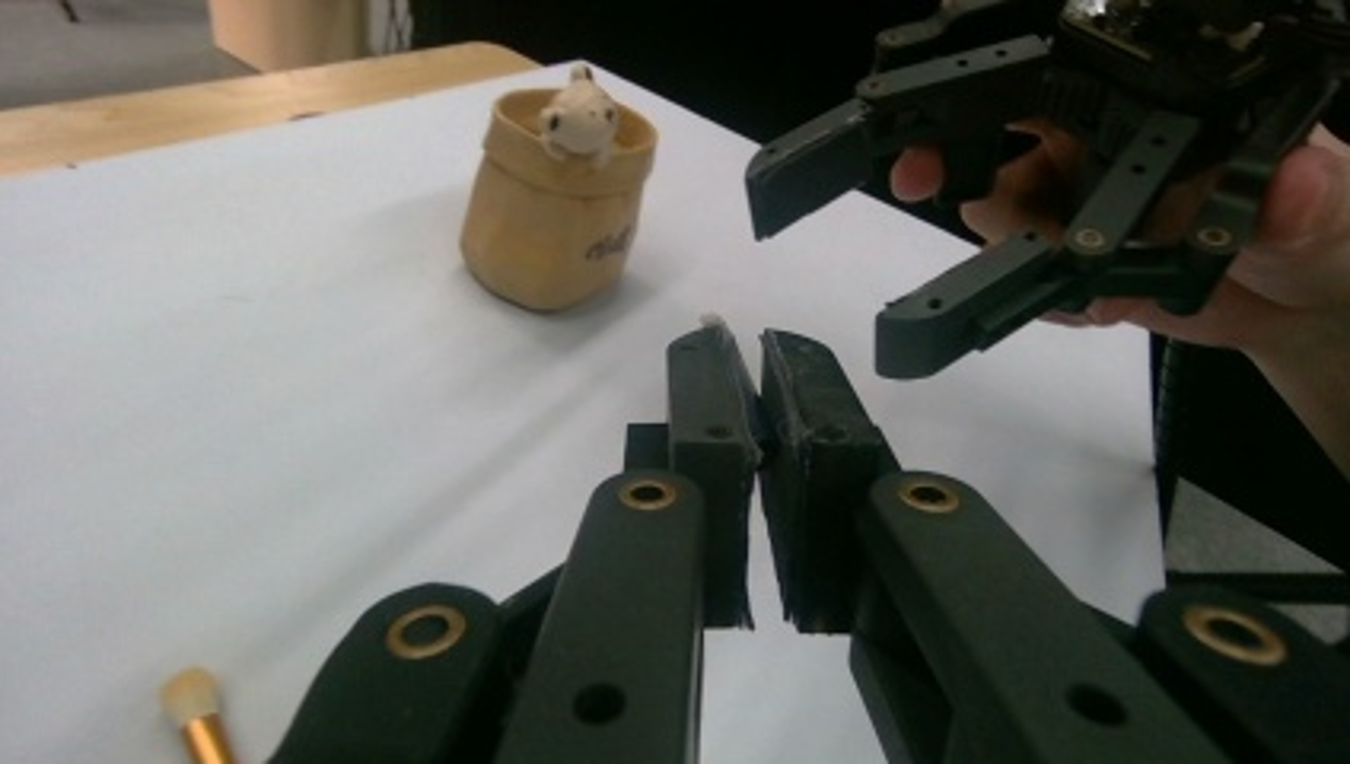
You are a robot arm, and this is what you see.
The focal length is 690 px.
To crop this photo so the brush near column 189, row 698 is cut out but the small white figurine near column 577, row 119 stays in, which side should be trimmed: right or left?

left

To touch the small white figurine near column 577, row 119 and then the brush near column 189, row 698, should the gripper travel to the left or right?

left

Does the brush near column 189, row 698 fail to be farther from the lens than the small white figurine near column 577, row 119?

yes

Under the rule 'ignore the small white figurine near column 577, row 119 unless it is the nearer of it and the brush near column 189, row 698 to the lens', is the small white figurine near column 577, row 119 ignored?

yes

